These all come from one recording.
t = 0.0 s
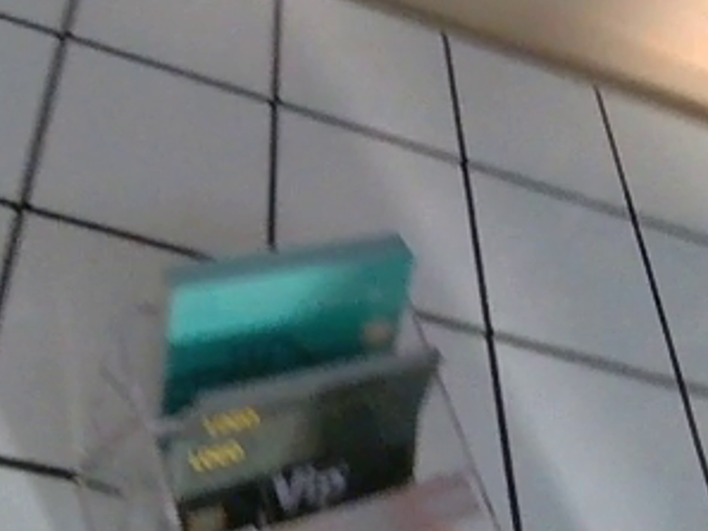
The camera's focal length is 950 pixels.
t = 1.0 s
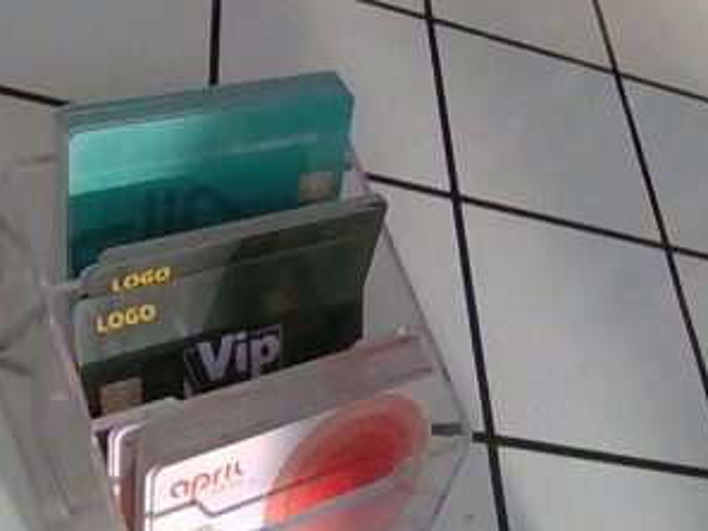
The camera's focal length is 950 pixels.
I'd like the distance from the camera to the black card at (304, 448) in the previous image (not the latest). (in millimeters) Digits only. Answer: 270
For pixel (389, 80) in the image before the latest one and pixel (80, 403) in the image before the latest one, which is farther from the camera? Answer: pixel (389, 80) in the image before the latest one
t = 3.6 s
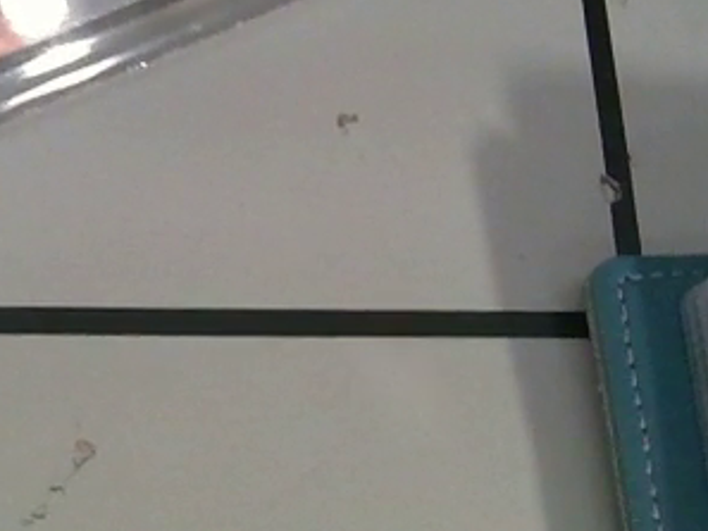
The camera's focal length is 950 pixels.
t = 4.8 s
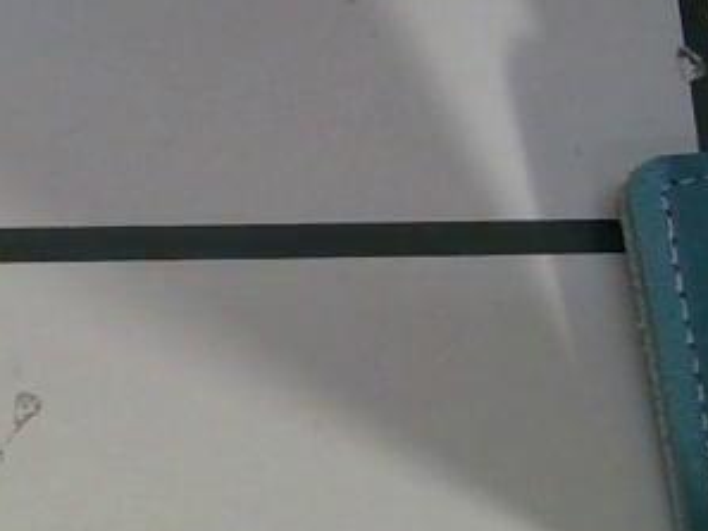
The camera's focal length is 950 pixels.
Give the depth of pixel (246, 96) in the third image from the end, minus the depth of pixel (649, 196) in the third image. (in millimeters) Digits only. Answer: 95
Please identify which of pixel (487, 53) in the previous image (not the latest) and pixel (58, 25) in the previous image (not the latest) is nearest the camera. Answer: pixel (58, 25) in the previous image (not the latest)
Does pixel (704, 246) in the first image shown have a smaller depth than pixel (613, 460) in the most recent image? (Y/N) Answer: N
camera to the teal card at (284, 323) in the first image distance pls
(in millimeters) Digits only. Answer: 278
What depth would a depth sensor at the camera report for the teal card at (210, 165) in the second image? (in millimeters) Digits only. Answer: 244
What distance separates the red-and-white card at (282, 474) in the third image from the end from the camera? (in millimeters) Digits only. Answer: 232
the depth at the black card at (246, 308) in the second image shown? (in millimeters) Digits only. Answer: 242
